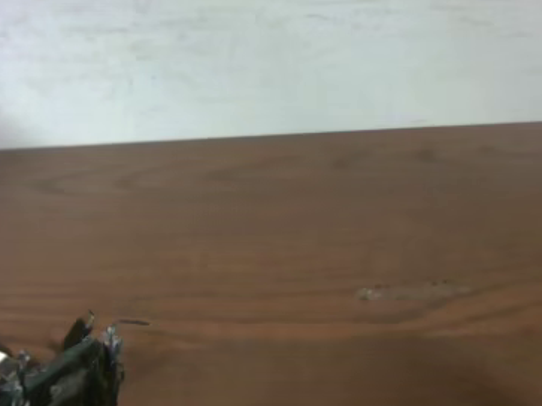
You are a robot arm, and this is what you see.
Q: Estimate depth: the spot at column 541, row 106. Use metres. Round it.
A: 0.56 metres
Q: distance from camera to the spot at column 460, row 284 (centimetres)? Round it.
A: 34 centimetres
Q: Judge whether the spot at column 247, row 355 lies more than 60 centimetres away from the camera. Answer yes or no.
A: No
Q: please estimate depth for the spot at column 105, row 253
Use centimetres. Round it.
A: 44 centimetres
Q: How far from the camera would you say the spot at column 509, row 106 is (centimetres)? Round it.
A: 57 centimetres
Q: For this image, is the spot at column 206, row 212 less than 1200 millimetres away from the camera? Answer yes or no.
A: Yes
